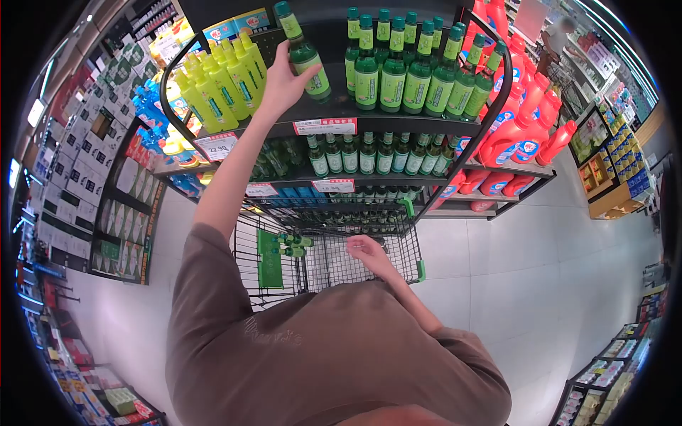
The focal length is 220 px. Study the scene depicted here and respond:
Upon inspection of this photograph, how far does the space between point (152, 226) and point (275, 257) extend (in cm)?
175.9

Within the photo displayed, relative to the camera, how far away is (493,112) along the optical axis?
0.375 m

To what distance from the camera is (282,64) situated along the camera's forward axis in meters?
0.285

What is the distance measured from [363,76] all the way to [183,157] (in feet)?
2.886

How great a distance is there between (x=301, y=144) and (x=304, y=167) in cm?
8.5

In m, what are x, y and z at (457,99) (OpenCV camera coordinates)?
(0.248, -0.242, 0.386)

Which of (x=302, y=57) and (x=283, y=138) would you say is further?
(x=283, y=138)

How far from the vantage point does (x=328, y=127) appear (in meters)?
0.468

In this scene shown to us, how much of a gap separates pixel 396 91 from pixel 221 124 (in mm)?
432

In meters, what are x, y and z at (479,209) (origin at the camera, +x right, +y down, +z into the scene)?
(0.957, -0.011, 1.324)

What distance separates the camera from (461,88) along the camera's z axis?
1.166 ft

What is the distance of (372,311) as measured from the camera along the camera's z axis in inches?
13.92

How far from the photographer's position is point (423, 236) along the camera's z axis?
5.153ft

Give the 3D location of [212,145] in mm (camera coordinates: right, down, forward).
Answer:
(-359, -180, 506)

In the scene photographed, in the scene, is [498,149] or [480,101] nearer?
[480,101]

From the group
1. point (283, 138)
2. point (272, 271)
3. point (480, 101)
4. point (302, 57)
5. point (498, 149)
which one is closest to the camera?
point (302, 57)

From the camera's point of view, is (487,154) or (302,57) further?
(487,154)

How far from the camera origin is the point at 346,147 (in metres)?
0.617

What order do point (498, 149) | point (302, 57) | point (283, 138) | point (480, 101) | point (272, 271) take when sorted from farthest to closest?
point (272, 271) → point (498, 149) → point (283, 138) → point (480, 101) → point (302, 57)

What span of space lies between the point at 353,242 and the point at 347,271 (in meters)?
0.587

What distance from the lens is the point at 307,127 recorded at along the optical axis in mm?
468

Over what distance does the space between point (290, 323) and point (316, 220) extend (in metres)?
0.870

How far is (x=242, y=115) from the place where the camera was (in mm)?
482
